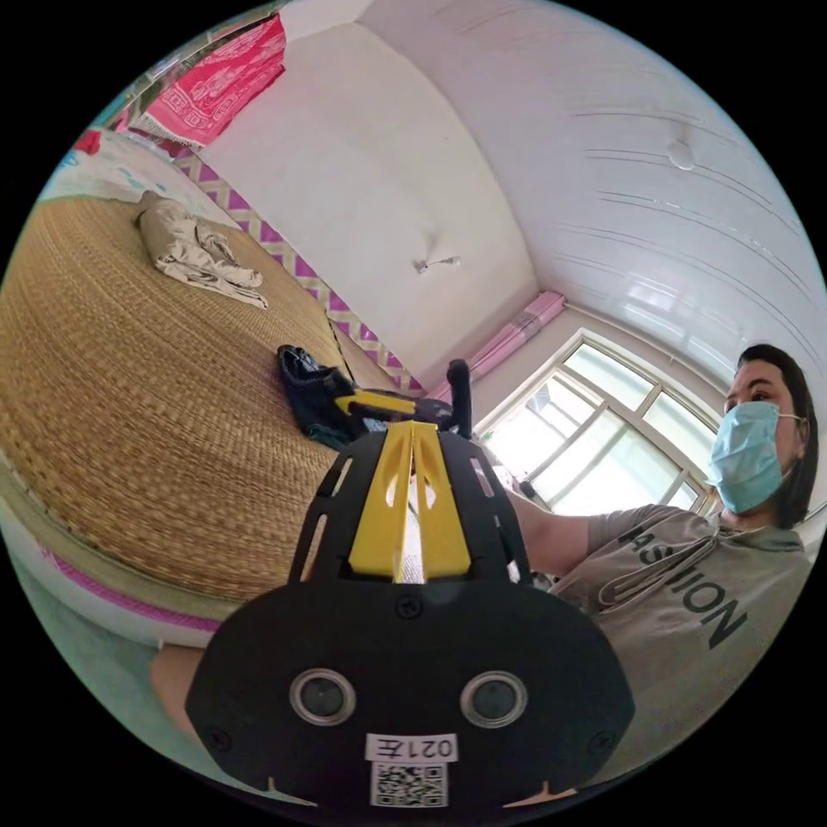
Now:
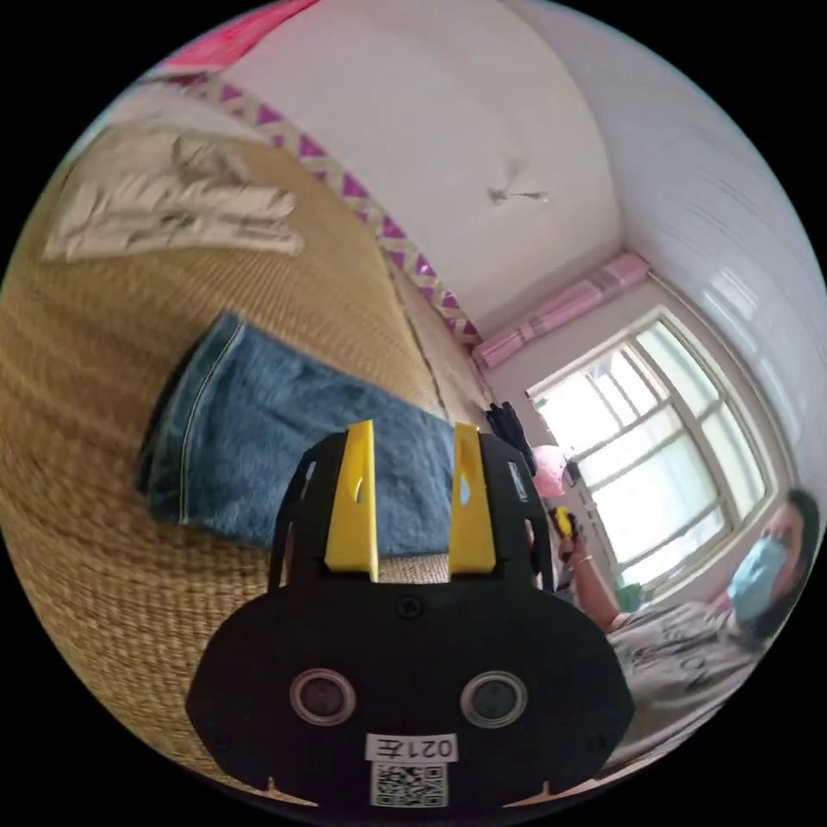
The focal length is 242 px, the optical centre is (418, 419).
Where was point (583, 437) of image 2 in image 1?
[533, 459]
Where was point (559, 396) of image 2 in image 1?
[503, 428]
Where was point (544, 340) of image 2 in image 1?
[480, 384]
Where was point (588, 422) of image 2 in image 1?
[534, 443]
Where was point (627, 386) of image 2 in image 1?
[564, 404]
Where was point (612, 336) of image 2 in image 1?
[541, 366]
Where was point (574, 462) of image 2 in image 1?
[527, 482]
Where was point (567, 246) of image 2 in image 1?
[488, 298]
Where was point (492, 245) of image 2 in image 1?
[422, 308]
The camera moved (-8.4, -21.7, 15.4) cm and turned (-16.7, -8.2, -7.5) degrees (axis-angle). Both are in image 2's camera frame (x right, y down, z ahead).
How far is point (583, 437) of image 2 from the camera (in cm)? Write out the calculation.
Match in image 1: (533, 459)
Lens distortion: too large to triangulate
Depth ≈ 178.7 cm
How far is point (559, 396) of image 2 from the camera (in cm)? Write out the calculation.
Match in image 1: (503, 428)
Lens distortion: too large to triangulate
Depth ≈ 200.6 cm
